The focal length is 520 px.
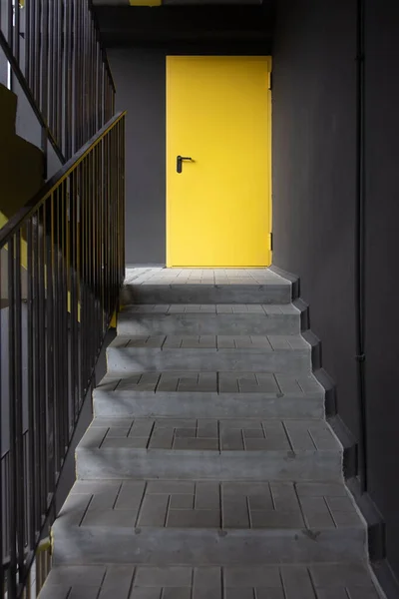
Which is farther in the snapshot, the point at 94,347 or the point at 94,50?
the point at 94,50

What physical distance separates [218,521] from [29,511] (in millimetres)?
601

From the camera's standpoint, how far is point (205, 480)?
197cm

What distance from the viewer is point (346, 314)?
2.05m

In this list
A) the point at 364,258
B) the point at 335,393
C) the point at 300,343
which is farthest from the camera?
the point at 300,343

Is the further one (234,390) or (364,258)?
(234,390)

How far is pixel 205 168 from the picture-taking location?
4.79 metres

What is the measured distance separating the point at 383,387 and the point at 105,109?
91.6 inches

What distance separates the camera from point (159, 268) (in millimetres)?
4777

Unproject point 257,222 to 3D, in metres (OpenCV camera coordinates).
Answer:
(0.54, -0.72, 4.82)

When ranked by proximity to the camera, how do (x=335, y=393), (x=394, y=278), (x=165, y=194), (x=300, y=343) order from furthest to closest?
1. (x=165, y=194)
2. (x=300, y=343)
3. (x=335, y=393)
4. (x=394, y=278)

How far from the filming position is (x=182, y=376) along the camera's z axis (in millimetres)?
2486

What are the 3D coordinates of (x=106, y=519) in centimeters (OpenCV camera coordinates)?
(-31, 73, 172)

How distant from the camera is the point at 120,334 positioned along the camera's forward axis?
110 inches

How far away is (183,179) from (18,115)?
2085mm

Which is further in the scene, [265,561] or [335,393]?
[335,393]

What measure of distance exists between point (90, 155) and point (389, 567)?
1938 millimetres

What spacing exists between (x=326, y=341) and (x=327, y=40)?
1366 millimetres

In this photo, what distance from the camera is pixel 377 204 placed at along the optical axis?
1.68m

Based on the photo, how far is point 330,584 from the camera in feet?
5.11

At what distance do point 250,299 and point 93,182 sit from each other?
120 centimetres

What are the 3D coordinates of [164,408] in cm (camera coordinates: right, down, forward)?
(-15, 48, 228)

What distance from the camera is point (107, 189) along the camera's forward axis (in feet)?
8.92
